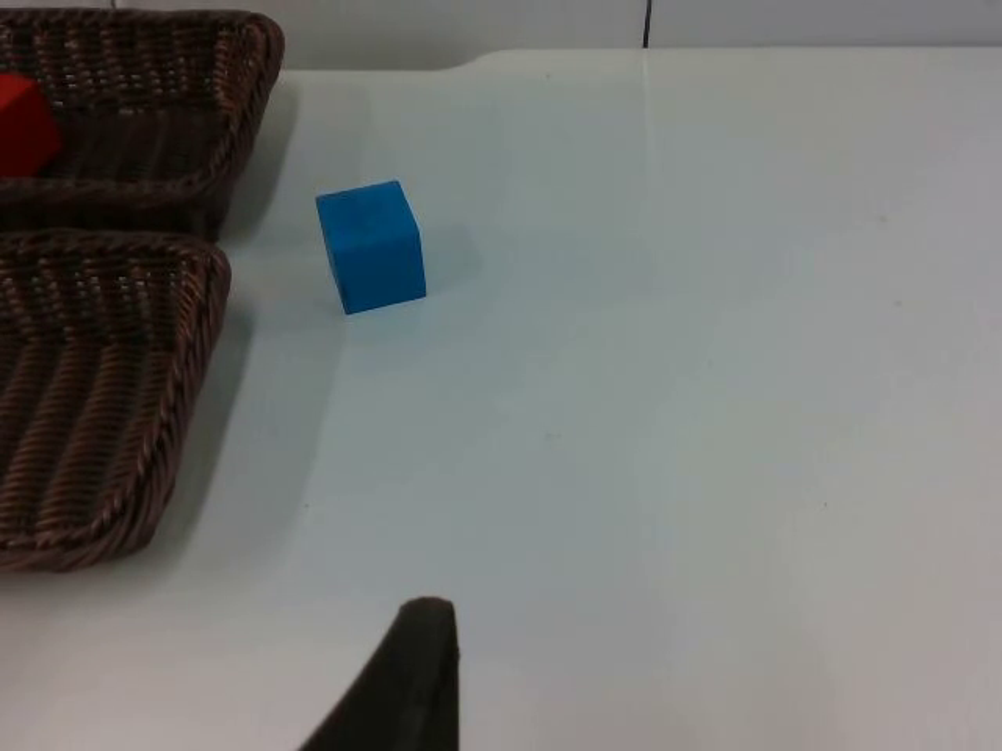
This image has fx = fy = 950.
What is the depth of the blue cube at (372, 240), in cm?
52.7
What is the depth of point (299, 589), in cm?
43.3
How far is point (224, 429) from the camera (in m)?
0.495
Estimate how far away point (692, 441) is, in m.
0.482
